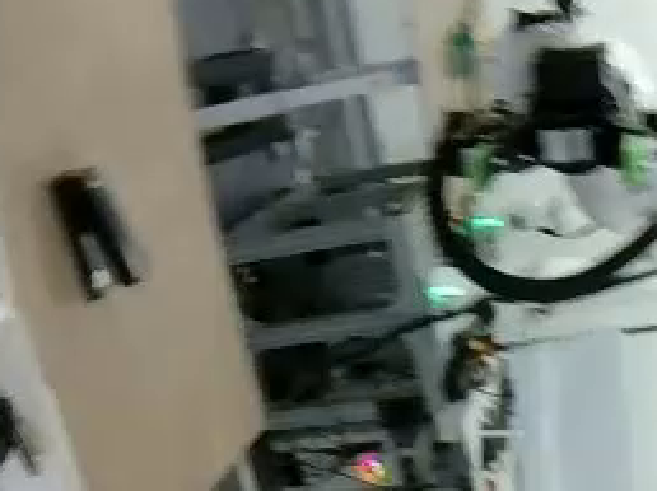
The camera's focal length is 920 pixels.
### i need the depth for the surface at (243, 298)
2907 mm

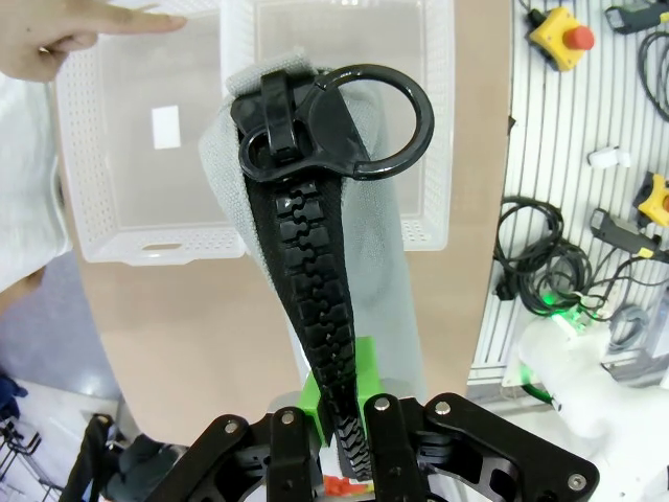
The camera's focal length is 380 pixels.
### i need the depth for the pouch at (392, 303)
171 mm

